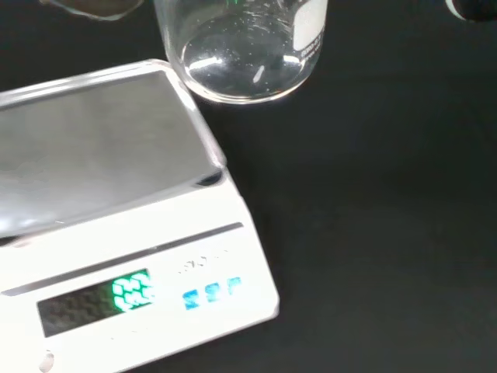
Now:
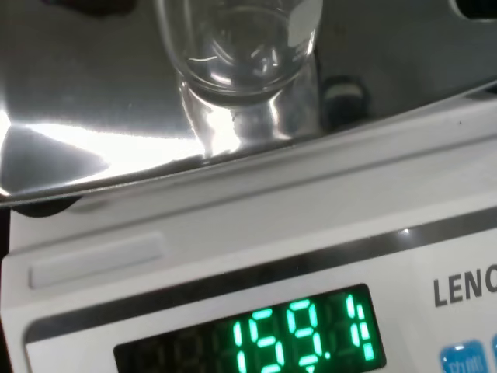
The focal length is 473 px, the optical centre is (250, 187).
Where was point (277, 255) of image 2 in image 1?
[107, 256]
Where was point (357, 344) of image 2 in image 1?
[142, 291]
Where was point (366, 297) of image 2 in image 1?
[146, 271]
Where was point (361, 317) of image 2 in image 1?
[144, 280]
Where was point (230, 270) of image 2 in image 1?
[85, 264]
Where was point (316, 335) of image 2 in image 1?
[124, 289]
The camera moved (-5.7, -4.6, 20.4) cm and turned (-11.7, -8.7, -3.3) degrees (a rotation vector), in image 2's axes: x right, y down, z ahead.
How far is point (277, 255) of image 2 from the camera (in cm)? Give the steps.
In image 1: (107, 256)
Lens distortion: small
With the camera's turn undone = (107, 256) rotated by (11.7, 8.7, 3.3) degrees = (183, 152)
Disparity in y = 152 - 255 = -103 px
Pixels from centre = 152 - 187 = -35 px
Depth = (focal length · move down - pixels from centre · move ahead) / disparity = (473 · (-4.6) - (-35) · 20.4) / (-103) = (-2175.8 - (-714)) / (-103) = -1461.8 / (-103) = 14.2 cm
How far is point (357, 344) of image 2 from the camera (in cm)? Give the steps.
In image 1: (142, 291)
Lens distortion: small
With the camera's turn undone = (142, 291) rotated by (11.7, 8.7, 3.3) degrees = (215, 187)
Disparity in y = 187 - 344 = -157 px
Pixels from centre = 187 - 187 = 0 px
Depth = (focal length · move down - pixels from centre · move ahead) / disparity = (473 · (-4.6) - 0 · 20.4) / (-157) = (-2175.8 - 0) / (-157) = -2175.8 / (-157) = 13.9 cm
